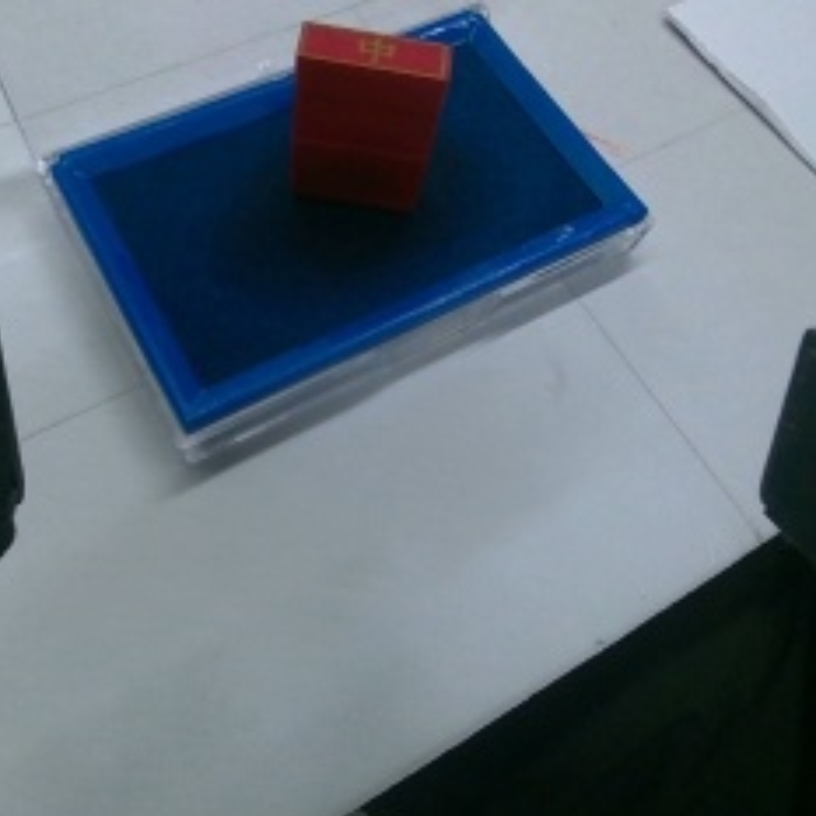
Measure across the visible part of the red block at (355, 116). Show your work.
True size ≈ 3.1 cm
Edge pixels: (297, 106), (435, 130)
Apparent size = √((435 - 297)² + (130 - 106)²) = 140 px
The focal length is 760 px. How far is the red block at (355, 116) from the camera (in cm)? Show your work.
Depth = focal length × true size / apparent size = 760 × 3.1 / 140 = 16.8 cm
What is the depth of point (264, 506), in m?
0.175
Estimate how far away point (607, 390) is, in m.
0.194
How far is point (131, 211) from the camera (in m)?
0.188
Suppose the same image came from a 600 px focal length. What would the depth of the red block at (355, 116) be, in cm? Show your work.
Depth = focal length × true size / apparent size = 600 × 3.1 / 140 = 13.3 cm
